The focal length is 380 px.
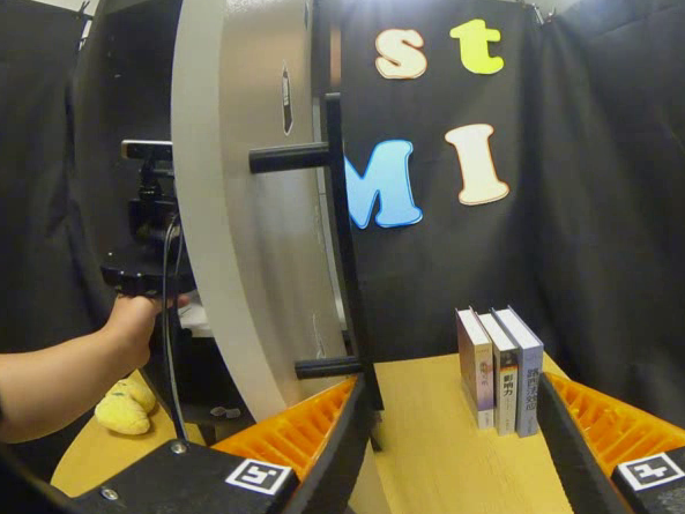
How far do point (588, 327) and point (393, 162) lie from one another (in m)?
0.825

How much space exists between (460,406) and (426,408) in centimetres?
6.7

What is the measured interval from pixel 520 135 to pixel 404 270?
0.632 metres

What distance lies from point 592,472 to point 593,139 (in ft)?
3.707

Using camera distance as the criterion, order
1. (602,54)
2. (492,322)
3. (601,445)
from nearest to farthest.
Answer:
(601,445), (492,322), (602,54)

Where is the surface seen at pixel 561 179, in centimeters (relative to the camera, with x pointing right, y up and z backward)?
(66.6, 26.5, -96.2)

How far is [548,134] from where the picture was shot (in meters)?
0.990

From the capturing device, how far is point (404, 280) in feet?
3.469

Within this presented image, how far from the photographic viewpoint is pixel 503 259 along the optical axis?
105.8cm

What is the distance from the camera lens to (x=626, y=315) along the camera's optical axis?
79.3 cm

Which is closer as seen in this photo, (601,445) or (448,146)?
(601,445)

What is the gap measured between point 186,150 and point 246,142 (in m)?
0.033

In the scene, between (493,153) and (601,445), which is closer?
(601,445)

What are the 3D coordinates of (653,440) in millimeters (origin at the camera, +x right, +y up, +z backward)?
(74, -61, -60)

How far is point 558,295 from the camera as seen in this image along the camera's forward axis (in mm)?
1006

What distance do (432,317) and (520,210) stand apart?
1.541 ft

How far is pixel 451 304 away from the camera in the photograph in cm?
106.5

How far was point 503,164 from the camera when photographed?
1.046 meters

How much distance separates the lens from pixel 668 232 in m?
0.632

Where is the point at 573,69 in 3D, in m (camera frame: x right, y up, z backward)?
(0.708, 0.688, -0.869)

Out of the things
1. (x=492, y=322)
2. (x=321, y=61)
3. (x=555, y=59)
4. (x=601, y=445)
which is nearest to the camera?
(x=601, y=445)

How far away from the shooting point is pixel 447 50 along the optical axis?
105.2cm

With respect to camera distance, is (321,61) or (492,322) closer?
(321,61)
